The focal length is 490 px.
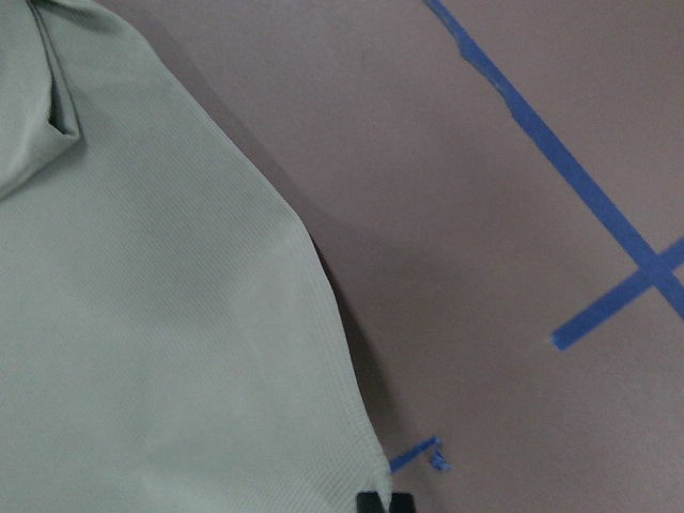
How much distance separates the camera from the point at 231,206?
0.910ft

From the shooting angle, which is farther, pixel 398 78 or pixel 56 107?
pixel 56 107

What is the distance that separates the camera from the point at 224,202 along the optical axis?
10.95 inches

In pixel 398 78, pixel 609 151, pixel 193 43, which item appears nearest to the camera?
pixel 609 151

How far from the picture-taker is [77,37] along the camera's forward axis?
0.968 ft

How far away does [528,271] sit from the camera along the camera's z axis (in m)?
0.248

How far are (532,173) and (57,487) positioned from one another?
0.325 metres

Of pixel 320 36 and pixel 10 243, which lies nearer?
pixel 320 36

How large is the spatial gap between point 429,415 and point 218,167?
17.7 centimetres

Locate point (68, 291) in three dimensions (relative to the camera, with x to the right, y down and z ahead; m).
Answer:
(-0.164, 0.022, 0.295)

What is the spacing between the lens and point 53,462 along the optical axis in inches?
11.61

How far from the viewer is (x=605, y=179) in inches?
9.53

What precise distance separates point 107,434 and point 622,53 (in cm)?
34.5

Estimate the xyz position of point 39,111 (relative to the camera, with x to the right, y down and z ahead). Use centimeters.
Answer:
(-18.5, -8.7, 30.0)

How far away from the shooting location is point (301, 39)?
0.894ft

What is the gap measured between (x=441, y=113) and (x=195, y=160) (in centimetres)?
14.0

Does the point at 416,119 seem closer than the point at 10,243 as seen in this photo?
Yes

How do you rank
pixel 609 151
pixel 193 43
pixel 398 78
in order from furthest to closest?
pixel 193 43, pixel 398 78, pixel 609 151

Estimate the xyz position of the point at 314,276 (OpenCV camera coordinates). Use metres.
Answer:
(-0.015, 0.011, 0.259)

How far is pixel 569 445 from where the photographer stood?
24.4 centimetres

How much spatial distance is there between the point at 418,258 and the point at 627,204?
0.104 m

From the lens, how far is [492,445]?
25.0cm

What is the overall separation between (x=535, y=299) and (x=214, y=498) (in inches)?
7.63
